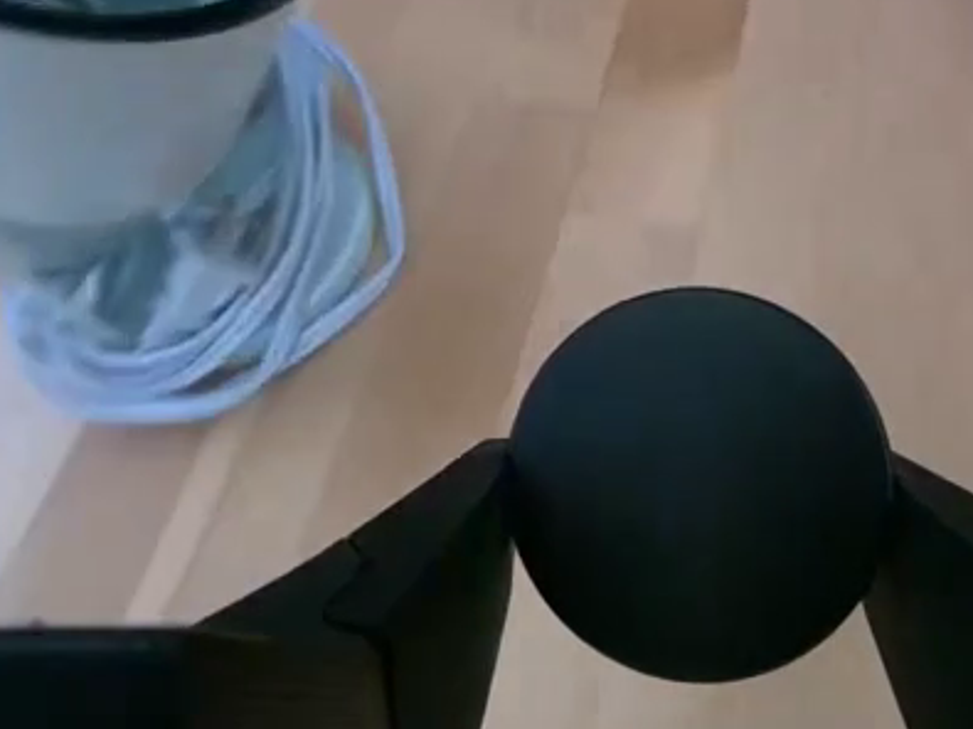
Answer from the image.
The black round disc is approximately 46 mm in width.
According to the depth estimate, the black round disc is 95 mm from the camera.
